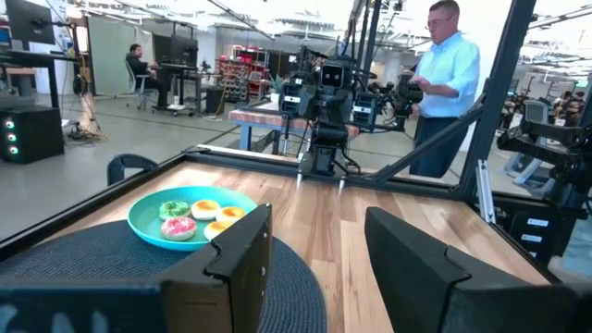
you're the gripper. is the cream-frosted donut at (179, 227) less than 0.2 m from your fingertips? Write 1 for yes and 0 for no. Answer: 0
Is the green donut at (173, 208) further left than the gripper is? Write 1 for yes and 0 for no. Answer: 1
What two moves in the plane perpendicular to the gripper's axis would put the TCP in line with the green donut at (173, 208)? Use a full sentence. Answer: It's 0.220 m to the left and 0.175 m down in the gripper's frame.
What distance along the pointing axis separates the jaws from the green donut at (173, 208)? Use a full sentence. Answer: The along-axis distance from the fingertips to the green donut at (173, 208) works out to 0.350 m.
